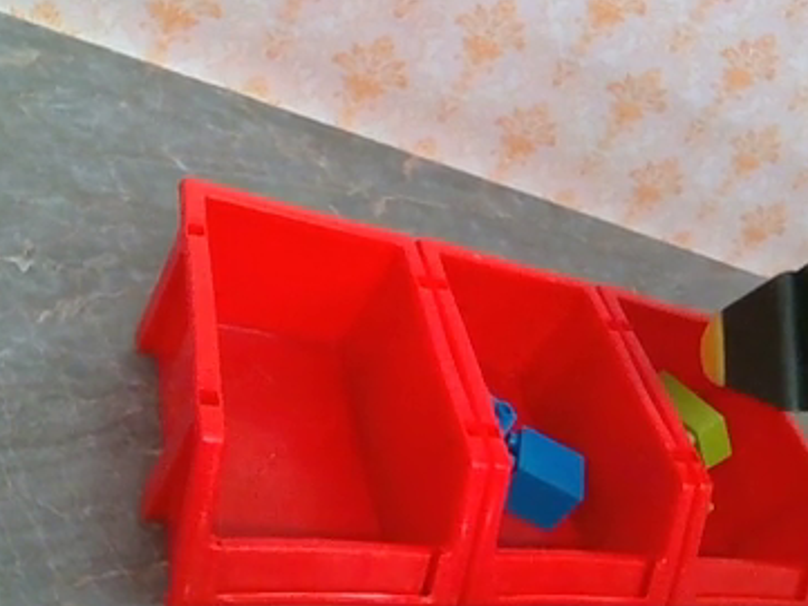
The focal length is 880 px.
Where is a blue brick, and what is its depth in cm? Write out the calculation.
Pixel: (547, 481)
Opposite edges: (541, 526), (552, 439)
Size in pixels = √((552 − 541)² + (526 − 439)²) = 88 px
Physical size ≈ 4.5 cm
Distance = focal length × physical size ÷ size in pixels = 880 × 4.5 ÷ 88 = 45.0 cm
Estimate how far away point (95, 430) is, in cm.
37.3
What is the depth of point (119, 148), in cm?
50.5
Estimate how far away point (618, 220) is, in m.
0.809
